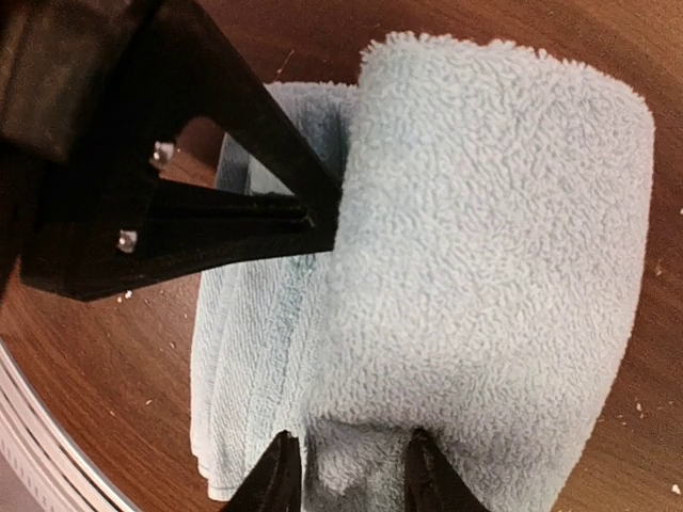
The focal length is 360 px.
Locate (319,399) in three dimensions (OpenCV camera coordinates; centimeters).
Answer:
(-0.8, 4.0, 9.5)

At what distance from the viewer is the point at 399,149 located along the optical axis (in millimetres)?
81

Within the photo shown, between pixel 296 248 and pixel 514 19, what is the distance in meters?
0.114

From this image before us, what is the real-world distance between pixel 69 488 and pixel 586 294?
0.317m

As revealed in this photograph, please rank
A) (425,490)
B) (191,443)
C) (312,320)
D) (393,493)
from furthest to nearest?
(191,443) → (312,320) → (393,493) → (425,490)

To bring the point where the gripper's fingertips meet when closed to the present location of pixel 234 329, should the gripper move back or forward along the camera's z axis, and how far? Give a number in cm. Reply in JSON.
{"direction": "forward", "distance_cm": 3.0}

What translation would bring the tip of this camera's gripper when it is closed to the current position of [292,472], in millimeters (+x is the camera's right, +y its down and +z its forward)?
(-16, 3, -9)

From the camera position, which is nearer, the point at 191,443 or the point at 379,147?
the point at 379,147

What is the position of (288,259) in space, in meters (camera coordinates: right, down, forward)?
(-0.019, 0.002, 0.117)

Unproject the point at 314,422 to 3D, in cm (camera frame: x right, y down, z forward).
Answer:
(-0.9, 4.8, 9.6)

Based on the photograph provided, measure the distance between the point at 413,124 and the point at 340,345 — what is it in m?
0.057

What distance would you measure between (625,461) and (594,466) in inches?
0.60

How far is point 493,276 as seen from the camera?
3.20 inches

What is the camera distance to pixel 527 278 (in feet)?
0.263

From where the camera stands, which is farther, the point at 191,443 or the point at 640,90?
the point at 191,443

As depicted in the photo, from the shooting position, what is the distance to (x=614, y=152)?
71mm

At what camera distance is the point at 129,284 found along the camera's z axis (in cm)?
7.3

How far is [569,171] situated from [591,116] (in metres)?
0.016

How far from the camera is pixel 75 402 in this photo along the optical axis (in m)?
0.158

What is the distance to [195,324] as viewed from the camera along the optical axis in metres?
0.128

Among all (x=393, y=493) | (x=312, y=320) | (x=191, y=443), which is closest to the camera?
(x=393, y=493)

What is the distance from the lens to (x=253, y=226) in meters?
0.093

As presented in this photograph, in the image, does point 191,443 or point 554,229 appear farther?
point 191,443

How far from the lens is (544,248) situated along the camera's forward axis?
7.9 centimetres

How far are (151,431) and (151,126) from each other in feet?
0.510

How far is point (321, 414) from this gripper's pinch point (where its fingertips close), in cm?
1.3

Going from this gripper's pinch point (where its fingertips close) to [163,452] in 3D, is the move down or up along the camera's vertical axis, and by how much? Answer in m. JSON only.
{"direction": "down", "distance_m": 0.043}
